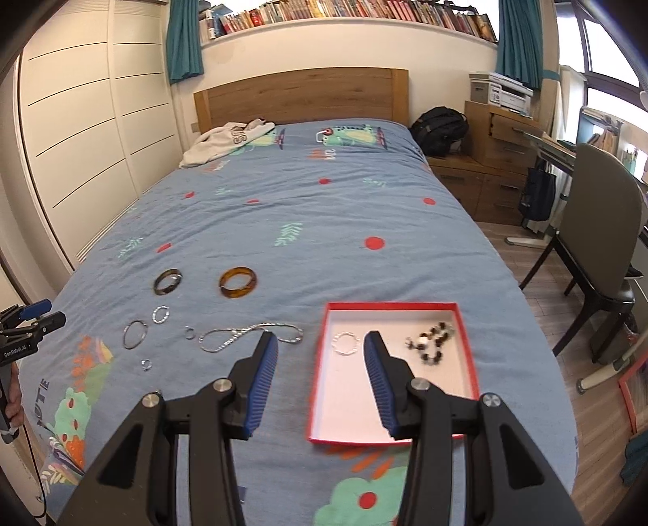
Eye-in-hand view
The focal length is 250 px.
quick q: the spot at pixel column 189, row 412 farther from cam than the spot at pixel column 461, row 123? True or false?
False.

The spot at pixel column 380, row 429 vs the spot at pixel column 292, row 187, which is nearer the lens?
spot at pixel column 380, row 429

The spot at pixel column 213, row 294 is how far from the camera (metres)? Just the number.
0.444

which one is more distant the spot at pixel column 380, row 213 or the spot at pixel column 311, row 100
spot at pixel column 311, row 100

